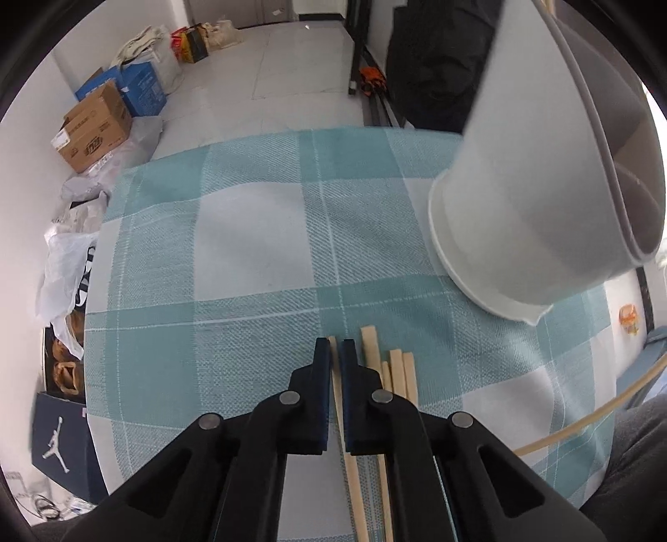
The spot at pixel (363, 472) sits 0.11 metres from the camera.
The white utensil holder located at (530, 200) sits 0.06 metres from the camera.
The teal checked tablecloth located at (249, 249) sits 0.14 metres from the camera.
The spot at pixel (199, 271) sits 0.14 metres from the camera.
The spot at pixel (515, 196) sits 0.07 metres from the camera.
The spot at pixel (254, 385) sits 0.12 metres from the camera.
